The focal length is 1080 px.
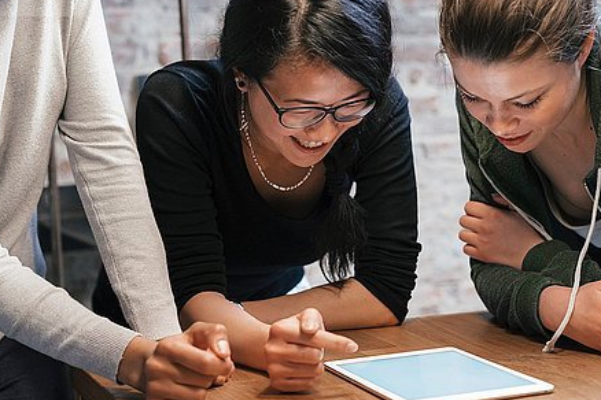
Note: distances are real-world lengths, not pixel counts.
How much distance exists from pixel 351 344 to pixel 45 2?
62 cm

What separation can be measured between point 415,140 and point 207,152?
1.60m

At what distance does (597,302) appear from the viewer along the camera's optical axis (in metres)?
1.39

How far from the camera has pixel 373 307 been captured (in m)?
1.58

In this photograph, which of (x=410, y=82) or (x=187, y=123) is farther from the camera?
(x=410, y=82)

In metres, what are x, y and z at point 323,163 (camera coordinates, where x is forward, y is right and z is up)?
(1.62, 0.03, 0.05)

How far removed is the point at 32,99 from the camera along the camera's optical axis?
143cm

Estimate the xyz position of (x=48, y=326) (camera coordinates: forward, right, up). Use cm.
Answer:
(123, -29, -14)

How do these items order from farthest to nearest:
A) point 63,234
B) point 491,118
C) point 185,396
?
point 63,234 > point 491,118 > point 185,396

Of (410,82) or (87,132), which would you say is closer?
(87,132)

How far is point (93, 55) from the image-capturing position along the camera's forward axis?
1.49 metres

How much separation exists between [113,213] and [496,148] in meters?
0.56

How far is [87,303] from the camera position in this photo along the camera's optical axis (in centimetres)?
282

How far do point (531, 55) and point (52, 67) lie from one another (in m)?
0.63

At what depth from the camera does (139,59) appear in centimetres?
277

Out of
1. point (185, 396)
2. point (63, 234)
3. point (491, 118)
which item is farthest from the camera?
point (63, 234)

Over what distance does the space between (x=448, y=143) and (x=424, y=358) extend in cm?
182

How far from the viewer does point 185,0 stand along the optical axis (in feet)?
8.47

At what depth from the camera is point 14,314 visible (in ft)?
4.04

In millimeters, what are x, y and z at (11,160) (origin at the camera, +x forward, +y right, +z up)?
(1419, -381, 52)

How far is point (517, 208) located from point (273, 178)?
0.37 m

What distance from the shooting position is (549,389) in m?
1.23

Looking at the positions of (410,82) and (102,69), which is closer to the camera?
(102,69)
